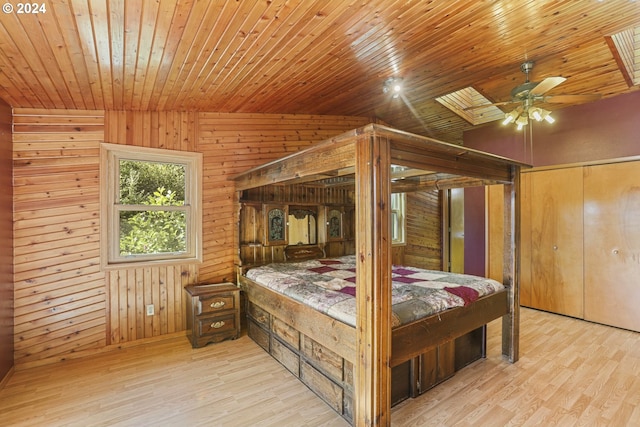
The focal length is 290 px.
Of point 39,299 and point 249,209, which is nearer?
point 39,299

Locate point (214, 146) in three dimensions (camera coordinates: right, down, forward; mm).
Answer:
(-1350, -858, 3773)

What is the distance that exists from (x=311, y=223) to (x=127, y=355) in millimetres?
2716

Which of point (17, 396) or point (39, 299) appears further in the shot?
point (39, 299)

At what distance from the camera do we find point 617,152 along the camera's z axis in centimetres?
374

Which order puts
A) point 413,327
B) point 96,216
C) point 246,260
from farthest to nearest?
point 246,260 → point 96,216 → point 413,327

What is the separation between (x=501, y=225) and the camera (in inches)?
188

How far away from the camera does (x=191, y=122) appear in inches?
143

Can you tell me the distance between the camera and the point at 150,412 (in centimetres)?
212

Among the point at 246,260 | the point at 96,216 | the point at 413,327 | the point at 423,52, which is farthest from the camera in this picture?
the point at 246,260

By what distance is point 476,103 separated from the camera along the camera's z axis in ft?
16.2

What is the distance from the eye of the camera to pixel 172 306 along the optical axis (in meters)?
3.50

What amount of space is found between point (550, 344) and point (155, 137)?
498 cm

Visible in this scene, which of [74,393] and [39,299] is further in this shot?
[39,299]

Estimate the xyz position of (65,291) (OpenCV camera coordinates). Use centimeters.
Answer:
(-256, 78, 296)

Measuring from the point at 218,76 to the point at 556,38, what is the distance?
2950 millimetres

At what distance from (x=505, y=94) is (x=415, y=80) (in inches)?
67.7

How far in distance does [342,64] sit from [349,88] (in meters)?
0.70

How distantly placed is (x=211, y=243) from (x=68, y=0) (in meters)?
2.69

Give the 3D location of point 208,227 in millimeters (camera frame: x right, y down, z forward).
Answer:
(-1413, 177, 3736)

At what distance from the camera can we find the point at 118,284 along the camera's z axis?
3.21 m

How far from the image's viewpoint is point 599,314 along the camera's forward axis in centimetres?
381

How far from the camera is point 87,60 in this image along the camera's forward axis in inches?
83.3
